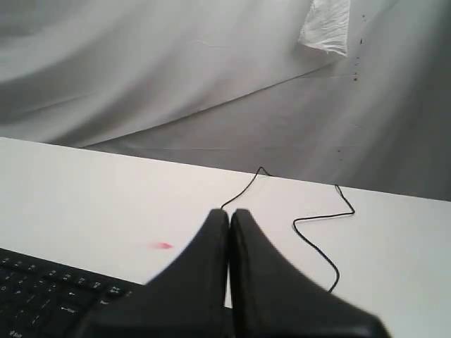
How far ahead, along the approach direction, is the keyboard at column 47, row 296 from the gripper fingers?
18.7 cm
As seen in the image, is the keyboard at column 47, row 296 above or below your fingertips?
Below
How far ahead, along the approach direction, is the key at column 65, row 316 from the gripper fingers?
16.1 cm
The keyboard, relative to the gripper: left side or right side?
Left
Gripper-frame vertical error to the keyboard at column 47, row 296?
18.7 cm down
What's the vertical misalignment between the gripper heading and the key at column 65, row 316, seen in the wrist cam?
18.9 cm down
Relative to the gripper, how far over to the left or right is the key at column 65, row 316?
15.3 cm left
